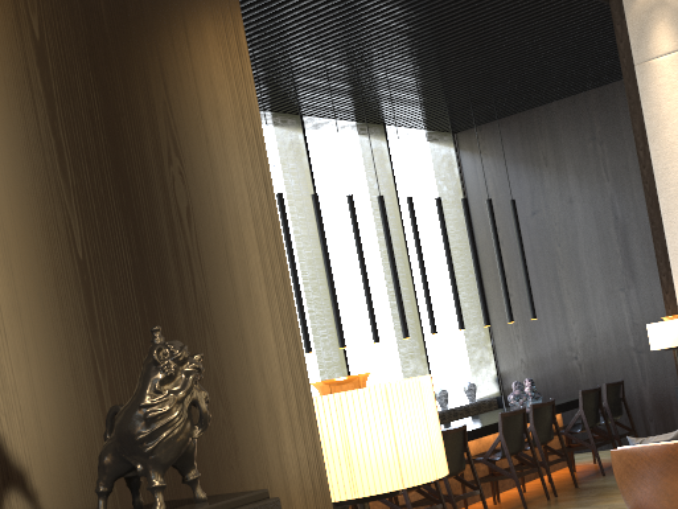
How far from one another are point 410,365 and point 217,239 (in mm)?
10851

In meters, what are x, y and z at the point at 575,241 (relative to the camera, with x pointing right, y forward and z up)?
(2.64, 13.30, 0.13)

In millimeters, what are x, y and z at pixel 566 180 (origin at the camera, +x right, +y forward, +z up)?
(2526, 13348, 803)

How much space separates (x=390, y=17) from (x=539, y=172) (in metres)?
4.85

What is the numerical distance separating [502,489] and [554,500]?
3.99ft

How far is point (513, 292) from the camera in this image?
45.1 feet

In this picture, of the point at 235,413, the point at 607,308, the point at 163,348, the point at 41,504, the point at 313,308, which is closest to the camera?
the point at 163,348

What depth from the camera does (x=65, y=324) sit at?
1.70m

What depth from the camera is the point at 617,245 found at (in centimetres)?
1301

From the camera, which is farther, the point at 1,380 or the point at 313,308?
the point at 313,308

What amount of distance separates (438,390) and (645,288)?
2485 mm

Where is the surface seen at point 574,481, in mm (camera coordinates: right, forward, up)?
(2094, 10325, -2018)

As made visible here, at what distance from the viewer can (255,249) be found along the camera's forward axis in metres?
2.09

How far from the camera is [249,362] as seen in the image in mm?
2008

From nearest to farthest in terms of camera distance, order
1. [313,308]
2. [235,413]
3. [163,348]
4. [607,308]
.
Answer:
[163,348] < [235,413] < [313,308] < [607,308]

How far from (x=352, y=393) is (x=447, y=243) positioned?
29.2 feet

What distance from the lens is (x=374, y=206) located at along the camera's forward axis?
493 inches

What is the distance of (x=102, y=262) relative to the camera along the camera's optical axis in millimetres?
1783

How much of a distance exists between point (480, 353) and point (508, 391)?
0.56 metres

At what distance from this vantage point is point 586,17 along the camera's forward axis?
1023 centimetres

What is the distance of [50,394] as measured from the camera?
1.64 m

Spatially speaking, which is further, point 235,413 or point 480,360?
point 480,360

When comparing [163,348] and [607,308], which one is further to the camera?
[607,308]
